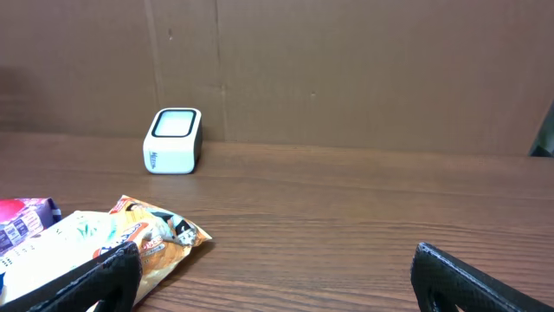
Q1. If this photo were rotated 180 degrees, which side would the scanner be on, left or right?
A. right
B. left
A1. A

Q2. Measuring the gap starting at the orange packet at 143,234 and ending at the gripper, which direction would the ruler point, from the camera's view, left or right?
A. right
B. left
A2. A

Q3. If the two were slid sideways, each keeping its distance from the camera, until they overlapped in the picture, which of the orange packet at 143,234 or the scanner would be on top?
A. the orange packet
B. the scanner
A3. A

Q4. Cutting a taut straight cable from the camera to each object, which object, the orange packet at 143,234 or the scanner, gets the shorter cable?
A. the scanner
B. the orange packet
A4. B

